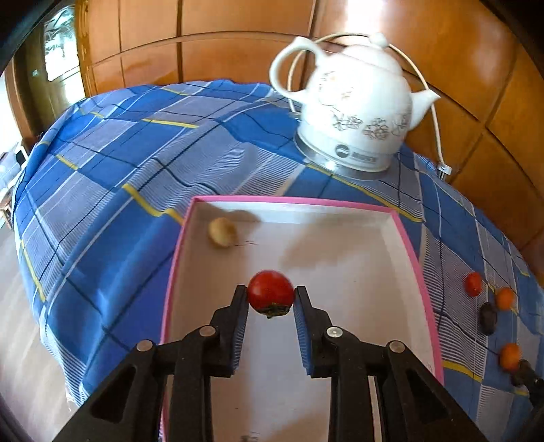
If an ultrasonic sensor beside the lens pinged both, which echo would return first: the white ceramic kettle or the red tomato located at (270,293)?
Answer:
the red tomato
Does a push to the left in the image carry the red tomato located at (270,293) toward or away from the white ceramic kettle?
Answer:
away from
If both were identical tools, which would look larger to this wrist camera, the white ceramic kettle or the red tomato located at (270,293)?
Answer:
the red tomato
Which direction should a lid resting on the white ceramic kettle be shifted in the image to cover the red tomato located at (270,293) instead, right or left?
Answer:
left
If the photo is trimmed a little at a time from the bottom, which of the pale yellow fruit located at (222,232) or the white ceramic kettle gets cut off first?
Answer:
the pale yellow fruit
